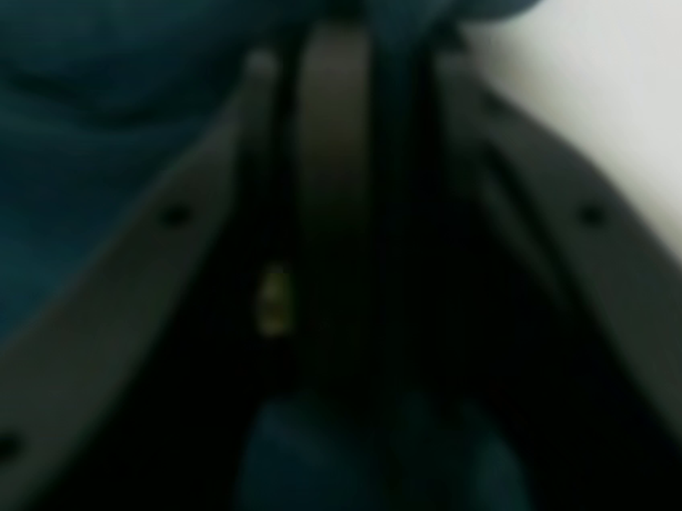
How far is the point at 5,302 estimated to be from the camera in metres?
0.146

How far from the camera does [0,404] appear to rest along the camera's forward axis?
0.066 m

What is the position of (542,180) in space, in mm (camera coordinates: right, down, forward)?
(20, -8, 88)

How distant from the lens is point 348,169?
0.315ft

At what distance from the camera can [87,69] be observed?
142 millimetres

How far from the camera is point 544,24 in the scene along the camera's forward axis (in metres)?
0.134

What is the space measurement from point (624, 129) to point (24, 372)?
0.097m

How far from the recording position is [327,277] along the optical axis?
0.098 metres

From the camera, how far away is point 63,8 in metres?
0.140

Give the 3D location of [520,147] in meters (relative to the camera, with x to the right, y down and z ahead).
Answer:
(0.019, -0.012, 0.093)

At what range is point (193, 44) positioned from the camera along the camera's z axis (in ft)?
0.447

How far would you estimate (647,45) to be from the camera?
0.131 m

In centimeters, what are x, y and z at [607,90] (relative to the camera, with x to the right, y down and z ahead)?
(4.1, -2.6, 13.3)
